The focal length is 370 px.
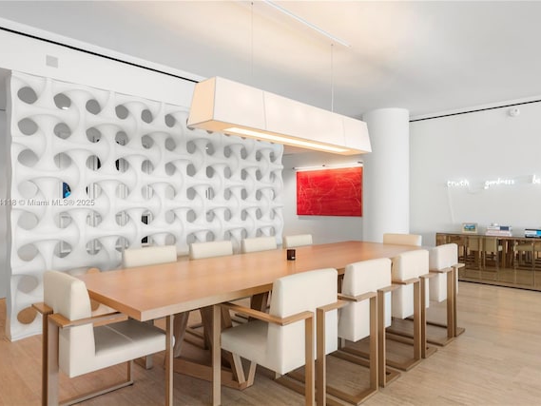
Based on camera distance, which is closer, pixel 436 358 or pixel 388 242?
pixel 436 358

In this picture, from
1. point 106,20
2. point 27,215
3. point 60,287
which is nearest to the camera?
point 60,287

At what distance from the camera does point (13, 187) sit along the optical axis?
12.1 ft

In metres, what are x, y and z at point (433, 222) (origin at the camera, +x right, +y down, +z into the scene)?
(3.02, 0.35, 6.91)

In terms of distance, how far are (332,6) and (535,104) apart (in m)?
4.45

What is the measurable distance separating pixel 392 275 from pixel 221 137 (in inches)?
129

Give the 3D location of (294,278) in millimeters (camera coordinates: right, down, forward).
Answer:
(137, 431, 2146)

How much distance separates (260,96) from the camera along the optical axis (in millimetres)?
3150

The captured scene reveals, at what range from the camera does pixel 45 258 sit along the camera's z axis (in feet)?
12.7

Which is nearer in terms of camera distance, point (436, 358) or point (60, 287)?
point (60, 287)

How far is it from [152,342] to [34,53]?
319cm

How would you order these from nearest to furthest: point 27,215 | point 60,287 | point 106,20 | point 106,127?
point 60,287 → point 106,20 → point 106,127 → point 27,215

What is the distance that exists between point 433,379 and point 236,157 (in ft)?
12.9

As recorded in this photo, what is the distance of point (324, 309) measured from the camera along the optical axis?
7.35 feet

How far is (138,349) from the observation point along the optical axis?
7.47 ft

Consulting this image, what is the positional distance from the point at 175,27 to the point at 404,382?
12.1 feet

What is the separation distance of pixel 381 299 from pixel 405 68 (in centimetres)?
321

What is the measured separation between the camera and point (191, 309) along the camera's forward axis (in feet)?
6.77

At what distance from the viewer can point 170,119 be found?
17.5ft

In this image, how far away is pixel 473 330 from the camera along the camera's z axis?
384cm

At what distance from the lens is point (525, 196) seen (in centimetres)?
589

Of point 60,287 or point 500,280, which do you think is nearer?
point 60,287

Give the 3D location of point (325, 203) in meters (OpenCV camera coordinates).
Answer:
(1.29, 0.00, 8.71)
